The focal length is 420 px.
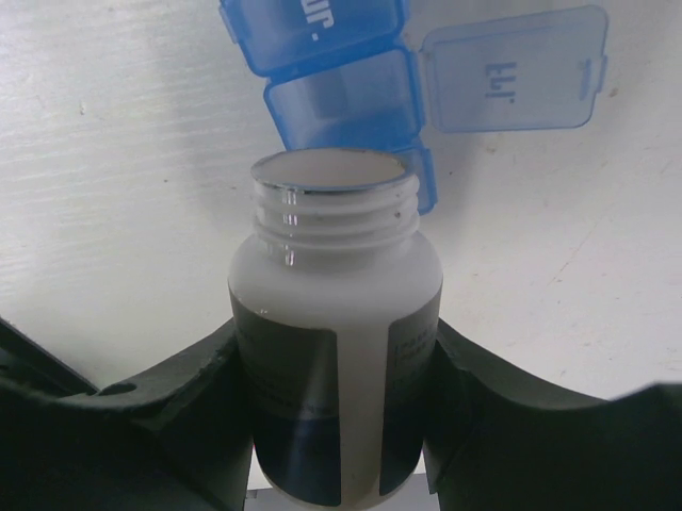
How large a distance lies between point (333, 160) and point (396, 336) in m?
0.043

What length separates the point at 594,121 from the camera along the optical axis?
136 mm

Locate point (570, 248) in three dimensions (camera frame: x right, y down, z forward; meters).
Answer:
(0.100, -0.004, 0.181)

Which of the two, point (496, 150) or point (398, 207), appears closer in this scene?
point (398, 207)

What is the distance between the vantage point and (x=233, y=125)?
0.434 ft

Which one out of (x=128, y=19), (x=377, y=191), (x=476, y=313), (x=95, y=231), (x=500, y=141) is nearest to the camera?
(x=377, y=191)

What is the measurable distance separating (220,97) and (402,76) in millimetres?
56

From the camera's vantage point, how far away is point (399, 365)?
9.2 centimetres

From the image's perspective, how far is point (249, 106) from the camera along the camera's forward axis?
128 mm

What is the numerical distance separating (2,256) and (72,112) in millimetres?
86

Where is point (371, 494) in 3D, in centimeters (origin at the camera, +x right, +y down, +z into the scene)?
(0.8, 6.2, 10.8)

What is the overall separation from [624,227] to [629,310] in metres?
0.071

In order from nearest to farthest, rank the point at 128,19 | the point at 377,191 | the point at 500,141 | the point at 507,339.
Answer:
the point at 377,191 → the point at 128,19 → the point at 500,141 → the point at 507,339

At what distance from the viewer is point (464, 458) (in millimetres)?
82

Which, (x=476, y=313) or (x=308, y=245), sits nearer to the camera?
(x=308, y=245)

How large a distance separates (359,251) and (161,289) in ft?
0.455

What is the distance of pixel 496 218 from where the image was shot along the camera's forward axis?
6.56 inches

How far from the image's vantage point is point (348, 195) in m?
0.081

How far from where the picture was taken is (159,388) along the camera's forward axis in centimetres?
7.7

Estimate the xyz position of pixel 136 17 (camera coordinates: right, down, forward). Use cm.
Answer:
(-5.4, -6.4, 10.8)

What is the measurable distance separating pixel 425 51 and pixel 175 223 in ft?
0.367

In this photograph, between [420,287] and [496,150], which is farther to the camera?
[496,150]

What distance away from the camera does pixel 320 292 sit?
8.4 centimetres
